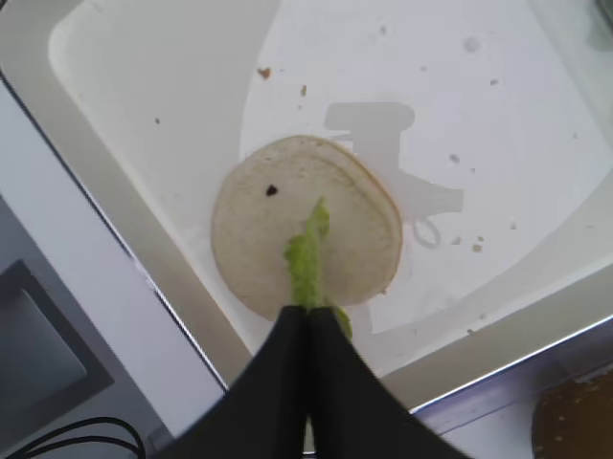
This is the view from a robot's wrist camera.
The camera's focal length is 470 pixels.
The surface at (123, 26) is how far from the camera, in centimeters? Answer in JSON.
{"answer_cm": 22}
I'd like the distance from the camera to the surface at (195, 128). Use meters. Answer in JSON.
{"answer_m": 0.23}
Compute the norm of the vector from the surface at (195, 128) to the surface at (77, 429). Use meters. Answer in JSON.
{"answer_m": 0.29}
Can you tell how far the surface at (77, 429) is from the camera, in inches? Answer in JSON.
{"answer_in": 15}
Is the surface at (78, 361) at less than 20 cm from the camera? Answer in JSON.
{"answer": false}
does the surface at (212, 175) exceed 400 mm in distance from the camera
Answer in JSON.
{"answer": false}
